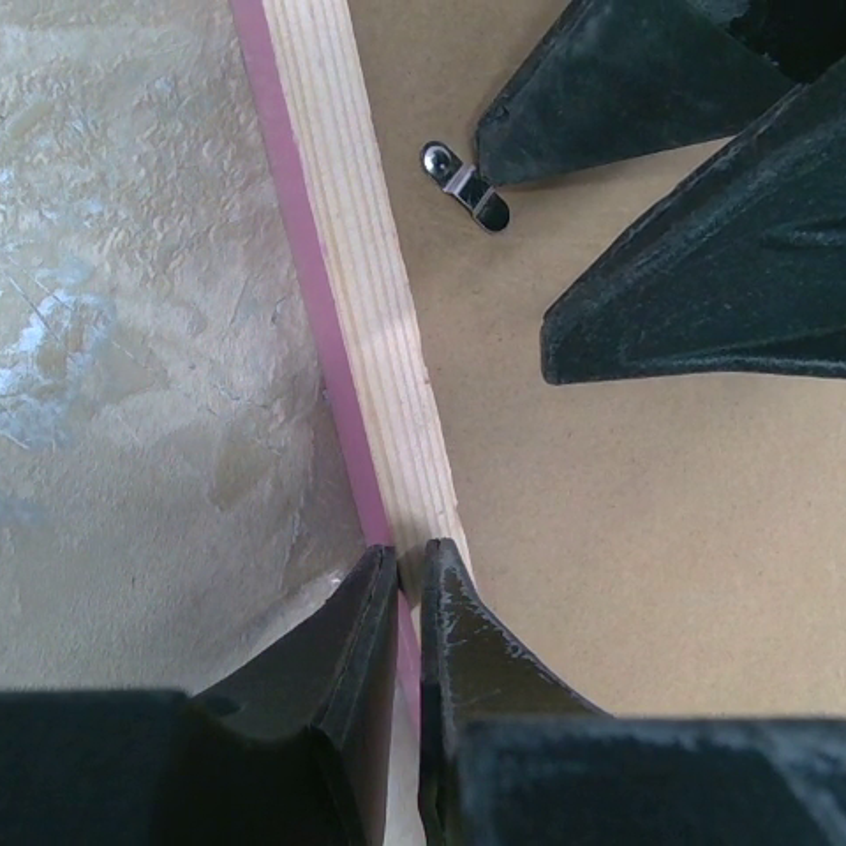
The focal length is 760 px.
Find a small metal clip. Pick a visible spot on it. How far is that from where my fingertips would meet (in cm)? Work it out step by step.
Where the fingertips would meet: pixel (413, 558), depth ≈ 14.8 cm
Small metal clip: pixel (455, 175), depth ≈ 15.4 cm
Ahead = object depth - fingertip depth = 15.4 - 14.8 = 0.6 cm
Right of the fingertips ≈ 0.8 cm
Down from the fingertips ≈ -7.7 cm
Distance = sqrt(ahead^2 + right^2 + down^2) = sqrt(0.6^2 + 0.8^2 + (-7.7)^2) = 7.8 cm
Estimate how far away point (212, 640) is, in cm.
15.4
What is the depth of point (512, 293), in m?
0.164
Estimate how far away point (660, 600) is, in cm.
19.4
